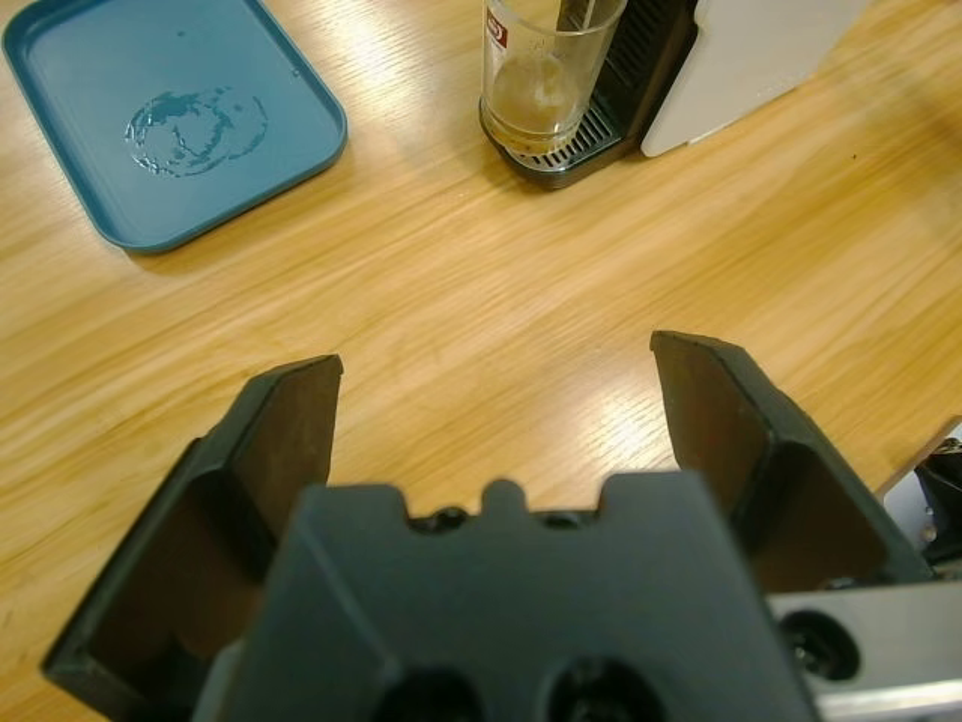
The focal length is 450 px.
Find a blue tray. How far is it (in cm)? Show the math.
Position in the image: (182, 112)
Edge pixels: (54, 152), (283, 31)
Span in the image = sqrt((283 - 54)^2 + (152 - 31)^2) = 259 px
Actual span: about 17.2 cm
Depth = focal length * actual span / span in the image = 450 * 17.2 / 259 = 29.9 cm
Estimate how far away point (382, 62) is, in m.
0.324
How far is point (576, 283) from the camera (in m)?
0.299
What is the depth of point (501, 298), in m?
0.292
